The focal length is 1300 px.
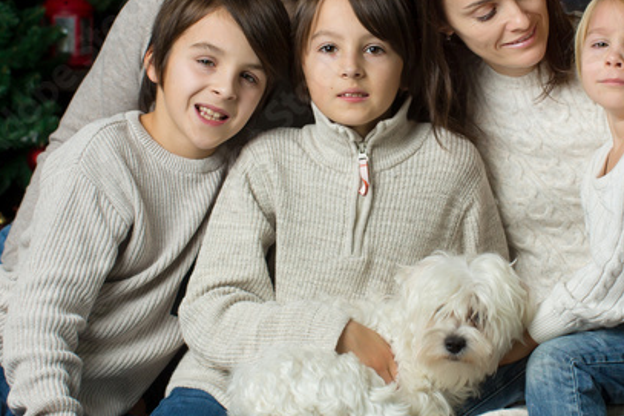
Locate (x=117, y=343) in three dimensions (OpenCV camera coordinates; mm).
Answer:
(-328, 227, 2253)

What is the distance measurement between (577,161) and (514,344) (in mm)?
347

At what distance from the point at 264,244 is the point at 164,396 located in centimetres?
32

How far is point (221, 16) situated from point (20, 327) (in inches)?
23.8

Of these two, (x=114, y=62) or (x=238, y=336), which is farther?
(x=114, y=62)

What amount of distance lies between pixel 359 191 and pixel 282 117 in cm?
29

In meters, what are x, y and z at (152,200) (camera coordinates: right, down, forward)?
(-0.27, -0.01, 2.26)

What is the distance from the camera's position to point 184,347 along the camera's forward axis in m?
2.38

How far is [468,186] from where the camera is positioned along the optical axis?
7.29 ft

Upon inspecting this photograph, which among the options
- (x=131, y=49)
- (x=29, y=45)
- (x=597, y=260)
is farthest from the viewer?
(x=29, y=45)

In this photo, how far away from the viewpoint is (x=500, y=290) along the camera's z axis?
2020mm

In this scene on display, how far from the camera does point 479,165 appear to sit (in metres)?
2.24

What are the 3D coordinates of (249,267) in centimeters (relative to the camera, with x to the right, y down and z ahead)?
(-10, 10, 220)

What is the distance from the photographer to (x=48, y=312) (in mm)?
2124

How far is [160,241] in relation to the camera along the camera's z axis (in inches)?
89.7

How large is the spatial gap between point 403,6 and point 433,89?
0.60 ft

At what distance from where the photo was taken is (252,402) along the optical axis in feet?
6.72

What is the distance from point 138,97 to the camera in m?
2.58

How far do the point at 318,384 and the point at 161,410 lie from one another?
1.00 feet

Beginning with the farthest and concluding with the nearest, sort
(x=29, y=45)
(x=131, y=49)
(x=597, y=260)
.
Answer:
1. (x=29, y=45)
2. (x=131, y=49)
3. (x=597, y=260)

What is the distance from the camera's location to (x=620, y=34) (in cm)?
203

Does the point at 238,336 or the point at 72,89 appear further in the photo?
the point at 72,89

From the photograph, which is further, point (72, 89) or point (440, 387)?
point (72, 89)
